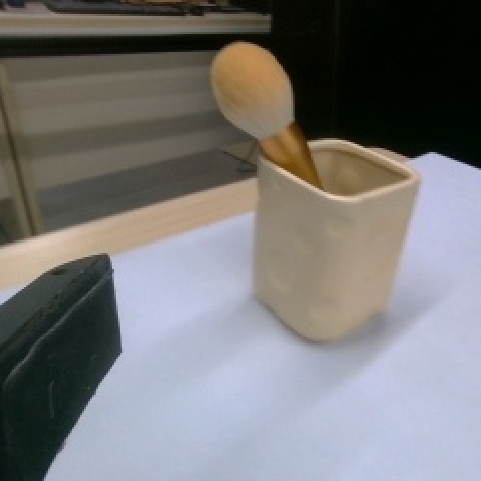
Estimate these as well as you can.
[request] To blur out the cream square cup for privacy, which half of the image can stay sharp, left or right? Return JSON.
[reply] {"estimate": "left"}
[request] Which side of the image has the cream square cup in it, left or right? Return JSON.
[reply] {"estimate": "right"}
